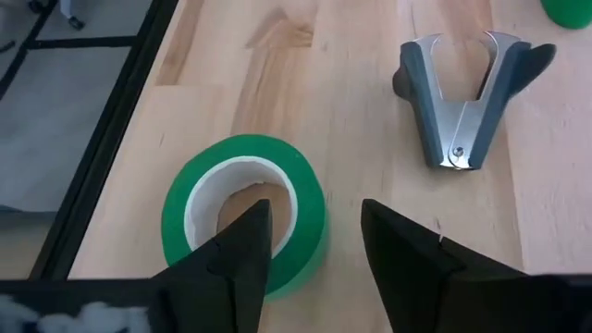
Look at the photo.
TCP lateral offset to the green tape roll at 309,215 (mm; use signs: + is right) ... -6
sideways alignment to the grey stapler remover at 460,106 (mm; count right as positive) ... +52
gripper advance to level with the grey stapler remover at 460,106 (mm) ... 18
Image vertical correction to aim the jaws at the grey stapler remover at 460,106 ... up
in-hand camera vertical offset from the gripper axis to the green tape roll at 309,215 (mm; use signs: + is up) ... +6
